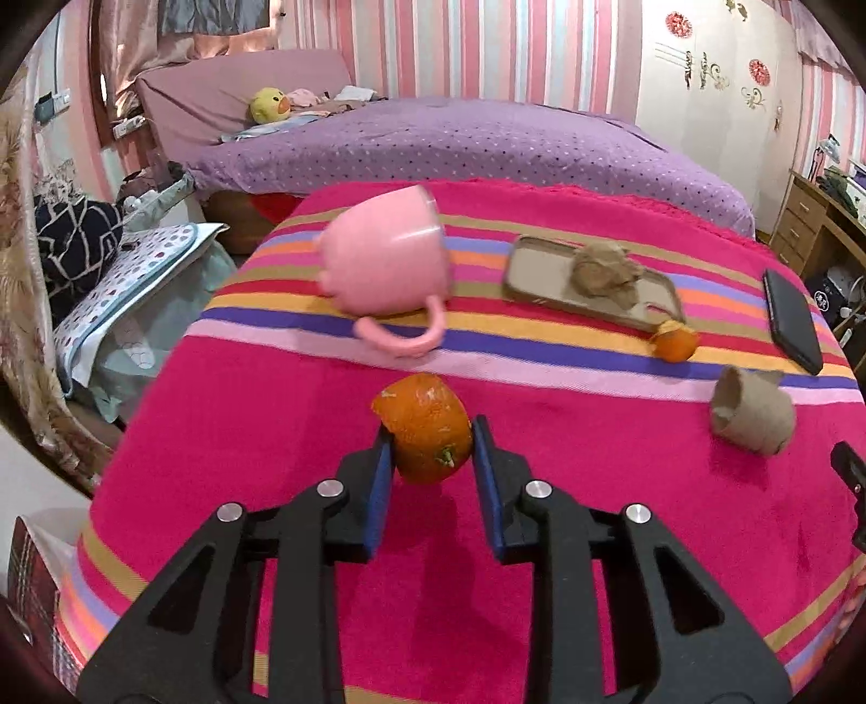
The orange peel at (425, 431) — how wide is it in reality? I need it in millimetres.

26 mm

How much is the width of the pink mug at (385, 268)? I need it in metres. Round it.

Something like 0.07 m.

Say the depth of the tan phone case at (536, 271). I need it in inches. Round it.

10 in or so.

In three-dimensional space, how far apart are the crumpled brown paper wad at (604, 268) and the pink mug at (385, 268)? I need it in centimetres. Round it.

approx 15 cm

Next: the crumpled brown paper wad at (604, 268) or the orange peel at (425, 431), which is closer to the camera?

It's the orange peel.

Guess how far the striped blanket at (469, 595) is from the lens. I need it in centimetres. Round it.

The camera is 10 cm from the striped blanket at (469, 595).

